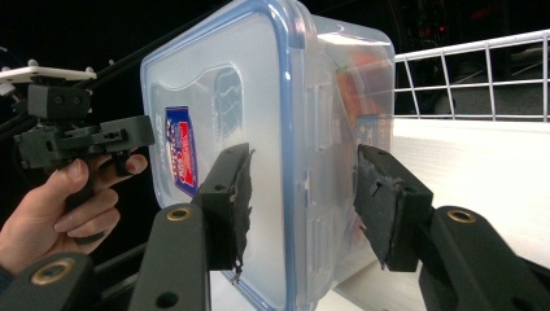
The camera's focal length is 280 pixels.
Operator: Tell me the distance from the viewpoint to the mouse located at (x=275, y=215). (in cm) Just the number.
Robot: mouse not found
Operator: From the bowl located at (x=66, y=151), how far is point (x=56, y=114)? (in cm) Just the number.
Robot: not in this picture
Operator: Depth of point (x=156, y=71) minus depth of point (x=328, y=214)? (in cm) Just the number.
Robot: 11
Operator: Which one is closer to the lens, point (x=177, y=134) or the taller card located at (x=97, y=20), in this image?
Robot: no taller card visible
Operator: Where in the image do you see the container, and how far from the camera (in cm)?
Robot: (x=222, y=84), 13 cm
